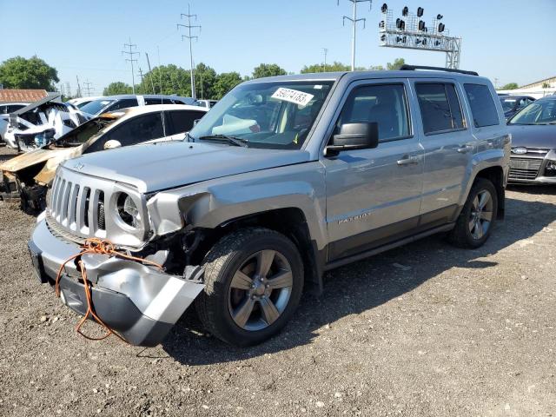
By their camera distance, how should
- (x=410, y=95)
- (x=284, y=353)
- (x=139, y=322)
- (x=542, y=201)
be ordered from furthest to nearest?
(x=542, y=201)
(x=410, y=95)
(x=284, y=353)
(x=139, y=322)

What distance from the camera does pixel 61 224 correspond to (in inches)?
127

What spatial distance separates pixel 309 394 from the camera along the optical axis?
269 cm

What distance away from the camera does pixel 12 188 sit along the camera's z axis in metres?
7.01

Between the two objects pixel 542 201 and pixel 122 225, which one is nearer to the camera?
pixel 122 225

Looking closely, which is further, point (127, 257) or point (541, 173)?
point (541, 173)

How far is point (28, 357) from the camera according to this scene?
308 centimetres

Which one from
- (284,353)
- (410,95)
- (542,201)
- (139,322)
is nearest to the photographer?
(139,322)

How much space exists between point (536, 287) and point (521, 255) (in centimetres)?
97

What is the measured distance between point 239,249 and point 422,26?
42968mm

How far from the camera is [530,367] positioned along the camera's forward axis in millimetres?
2955

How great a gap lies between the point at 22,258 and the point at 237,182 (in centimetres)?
335

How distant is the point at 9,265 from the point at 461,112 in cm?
504

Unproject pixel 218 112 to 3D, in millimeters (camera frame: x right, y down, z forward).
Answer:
(-570, -919, 4289)

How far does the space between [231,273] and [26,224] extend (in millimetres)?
4635

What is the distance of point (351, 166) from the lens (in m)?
3.51

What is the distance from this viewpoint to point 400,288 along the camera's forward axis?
13.7ft

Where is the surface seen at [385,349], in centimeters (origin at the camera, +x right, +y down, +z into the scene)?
(76, 100, 318)

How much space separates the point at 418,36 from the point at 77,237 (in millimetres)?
44158

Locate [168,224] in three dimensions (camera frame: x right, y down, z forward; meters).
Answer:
(-0.63, 0.09, 2.58)

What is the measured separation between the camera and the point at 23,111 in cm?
877

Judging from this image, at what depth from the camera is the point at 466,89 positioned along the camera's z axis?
4.88 meters

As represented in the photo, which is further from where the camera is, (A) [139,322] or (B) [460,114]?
(B) [460,114]
